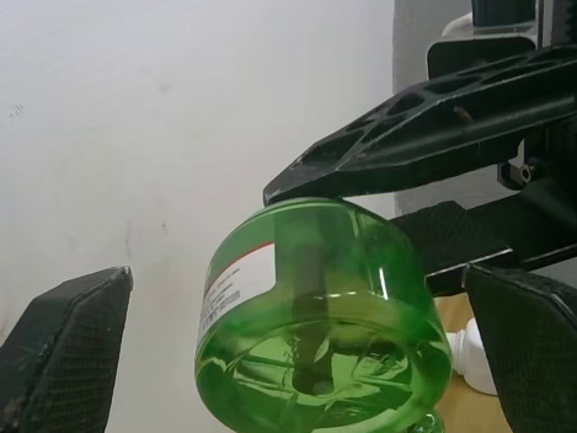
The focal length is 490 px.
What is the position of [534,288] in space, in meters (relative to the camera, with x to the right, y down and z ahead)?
(0.041, 0.012, 0.082)

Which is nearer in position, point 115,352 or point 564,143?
point 115,352

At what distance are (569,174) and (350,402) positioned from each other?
80mm

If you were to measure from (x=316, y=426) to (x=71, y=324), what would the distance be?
6.7 centimetres

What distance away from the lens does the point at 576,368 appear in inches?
2.69

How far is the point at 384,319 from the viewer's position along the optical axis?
96 millimetres

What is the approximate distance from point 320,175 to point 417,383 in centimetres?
5.0

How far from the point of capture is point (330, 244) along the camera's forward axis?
0.102 m

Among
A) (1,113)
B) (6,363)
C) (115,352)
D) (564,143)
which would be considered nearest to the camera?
(6,363)

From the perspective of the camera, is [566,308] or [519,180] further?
[519,180]

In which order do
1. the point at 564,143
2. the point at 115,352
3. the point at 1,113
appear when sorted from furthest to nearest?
1. the point at 1,113
2. the point at 564,143
3. the point at 115,352

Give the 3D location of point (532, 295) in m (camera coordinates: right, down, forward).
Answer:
(0.040, 0.013, 0.081)

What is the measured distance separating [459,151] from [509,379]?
4.7cm

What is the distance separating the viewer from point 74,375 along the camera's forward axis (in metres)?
0.067

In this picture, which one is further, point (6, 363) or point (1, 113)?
point (1, 113)

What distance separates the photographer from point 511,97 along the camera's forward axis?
10.6cm

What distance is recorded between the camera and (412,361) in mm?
102

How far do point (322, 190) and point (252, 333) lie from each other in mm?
36

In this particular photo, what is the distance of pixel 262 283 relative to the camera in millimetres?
99

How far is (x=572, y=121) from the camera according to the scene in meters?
0.116

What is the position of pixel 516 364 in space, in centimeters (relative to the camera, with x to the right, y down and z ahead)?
(3.9, 2.5, 8.3)

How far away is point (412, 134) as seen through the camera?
0.107 m

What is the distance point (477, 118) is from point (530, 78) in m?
0.013
